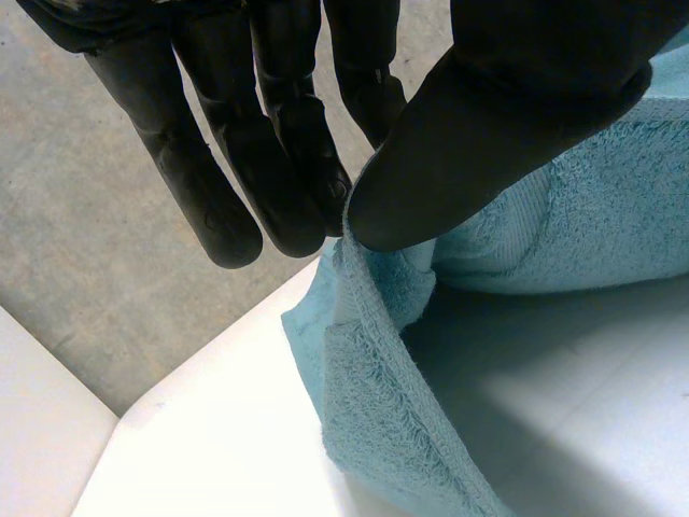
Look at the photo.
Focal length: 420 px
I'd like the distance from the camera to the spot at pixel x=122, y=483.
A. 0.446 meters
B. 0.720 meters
A
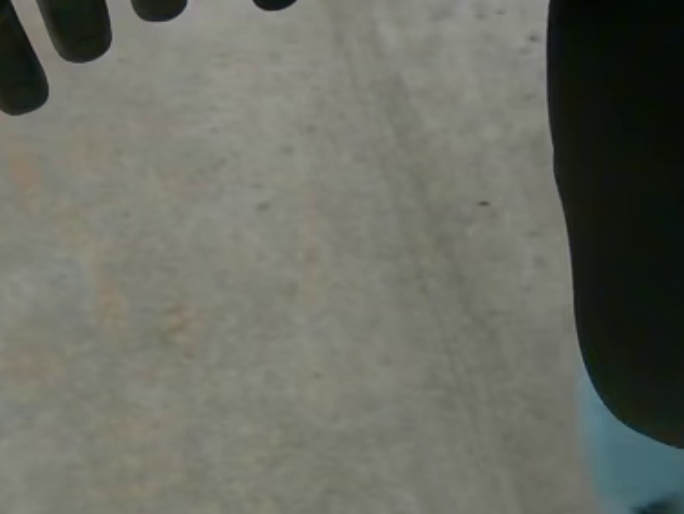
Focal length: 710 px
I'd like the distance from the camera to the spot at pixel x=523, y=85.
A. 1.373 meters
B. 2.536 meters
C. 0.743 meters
C
